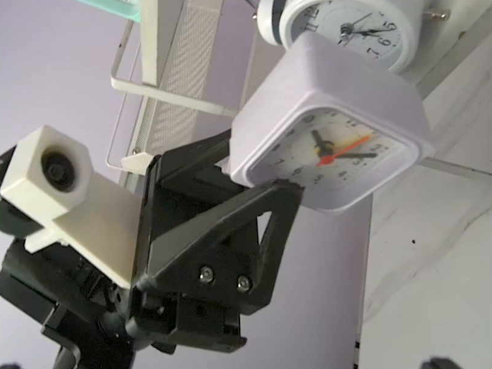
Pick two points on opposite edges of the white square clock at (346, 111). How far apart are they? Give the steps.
Physical size ≈ 5.6 cm
Edges: (304, 191), (373, 63)
Size in the image = √((373 − 304)² + (191 − 63)²) = 145 px
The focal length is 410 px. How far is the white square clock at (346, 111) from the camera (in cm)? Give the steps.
Distance = focal length × physical size ÷ size in the image = 410 × 5.6 ÷ 145 = 15.8 cm
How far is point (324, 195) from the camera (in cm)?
18.1
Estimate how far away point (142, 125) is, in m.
0.705
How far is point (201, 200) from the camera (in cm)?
23.4
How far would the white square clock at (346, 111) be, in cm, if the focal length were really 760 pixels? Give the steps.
Distance = focal length × physical size ÷ size in the image = 760 × 5.6 ÷ 145 = 29.4 cm
